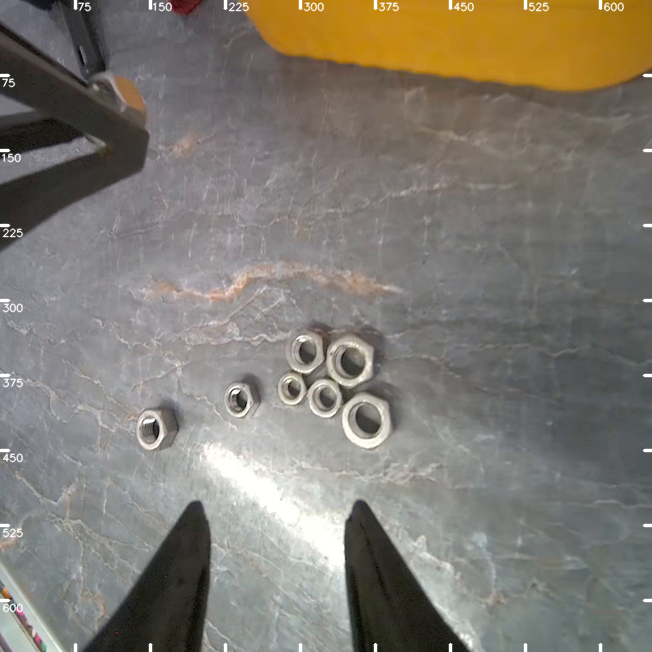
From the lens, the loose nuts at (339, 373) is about 18.6 centimeters away.
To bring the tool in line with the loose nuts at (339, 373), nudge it right.
